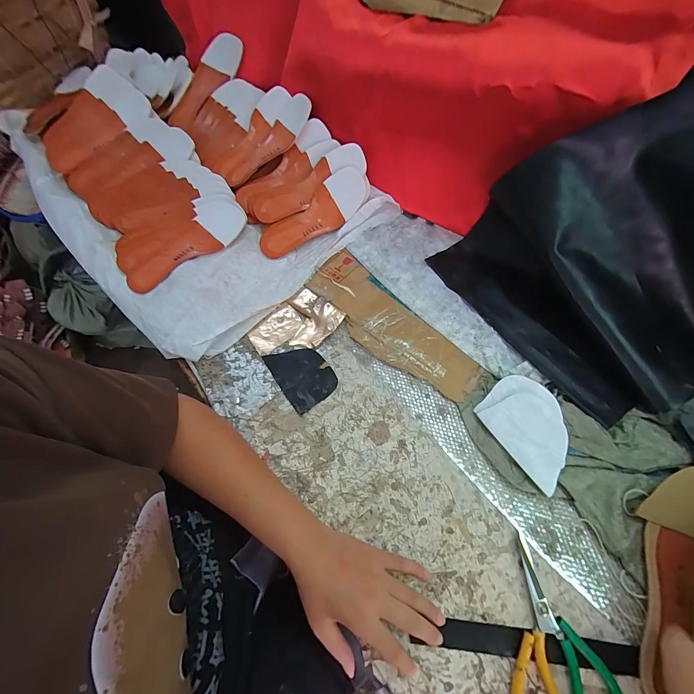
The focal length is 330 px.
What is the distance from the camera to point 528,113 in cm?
45.9

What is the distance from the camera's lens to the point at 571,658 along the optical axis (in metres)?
0.347

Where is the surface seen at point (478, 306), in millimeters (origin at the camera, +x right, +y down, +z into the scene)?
(217, -67, 539)

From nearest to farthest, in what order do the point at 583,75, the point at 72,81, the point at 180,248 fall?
the point at 583,75, the point at 180,248, the point at 72,81

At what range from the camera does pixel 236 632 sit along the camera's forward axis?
1.298ft

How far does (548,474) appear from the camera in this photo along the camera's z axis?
1.359 feet

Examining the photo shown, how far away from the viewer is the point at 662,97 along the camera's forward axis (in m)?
0.356

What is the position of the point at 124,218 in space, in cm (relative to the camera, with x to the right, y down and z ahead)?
(-43.4, -25.1, 64.0)

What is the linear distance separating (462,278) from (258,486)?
0.448m

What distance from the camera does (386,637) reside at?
1.077ft

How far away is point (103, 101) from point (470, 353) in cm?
100.5

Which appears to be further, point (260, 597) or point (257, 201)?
point (257, 201)

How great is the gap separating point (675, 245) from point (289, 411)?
578 millimetres

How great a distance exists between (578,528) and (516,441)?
0.119 m

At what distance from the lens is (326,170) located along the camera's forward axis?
0.625 meters

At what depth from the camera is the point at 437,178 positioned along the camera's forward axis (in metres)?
0.600

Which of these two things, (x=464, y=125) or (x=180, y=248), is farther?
(x=180, y=248)

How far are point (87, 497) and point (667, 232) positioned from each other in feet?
2.268

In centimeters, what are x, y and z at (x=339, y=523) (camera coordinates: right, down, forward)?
(-1.0, 21.9, 40.9)

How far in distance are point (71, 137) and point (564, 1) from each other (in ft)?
3.164

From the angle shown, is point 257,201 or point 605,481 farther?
point 257,201

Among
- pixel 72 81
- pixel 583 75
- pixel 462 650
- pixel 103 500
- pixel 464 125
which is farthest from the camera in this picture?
pixel 72 81

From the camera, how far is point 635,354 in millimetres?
437
